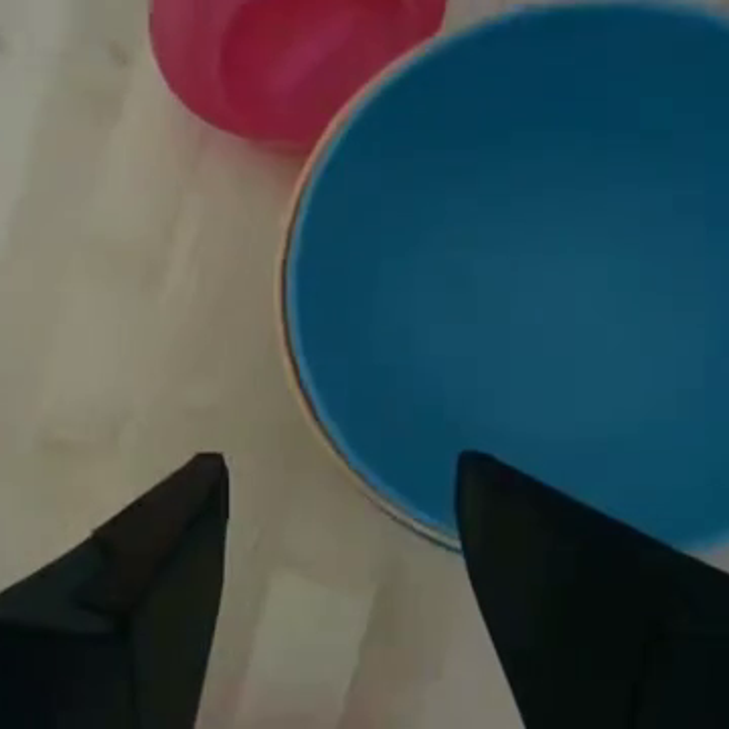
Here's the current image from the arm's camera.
How far ahead of your fingertips is the magenta bowl at (284, 59), counting only the way the gripper faces? Answer in centimetres.
Answer: 22.0
Where is the magenta bowl at (284, 59) vertically relative to where my hand is pointing, in the wrist camera image? Answer in centimetres. Positive means down.
Answer: -8.6
How far do I shift left or right to line up with the magenta bowl at (284, 59)? Answer in centimetres. Positive means right.
Answer: -1.3
